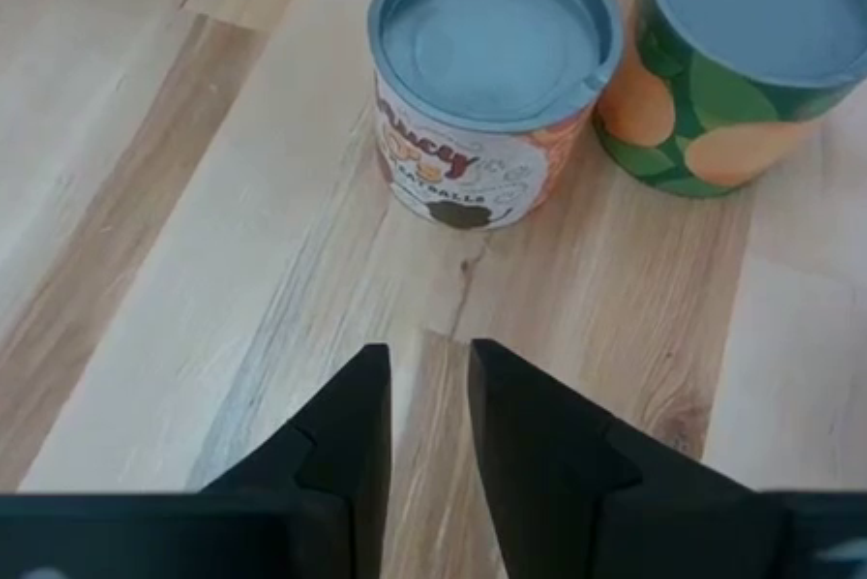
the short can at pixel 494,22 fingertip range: 4.1 inches
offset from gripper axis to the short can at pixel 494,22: 0.9 inches to the right / 2.3 inches up
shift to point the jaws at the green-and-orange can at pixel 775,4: 3.9 inches to the right / 2.5 inches up
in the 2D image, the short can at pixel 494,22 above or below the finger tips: above
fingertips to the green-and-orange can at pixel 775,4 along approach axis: 3.3 inches
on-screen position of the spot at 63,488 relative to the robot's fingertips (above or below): below
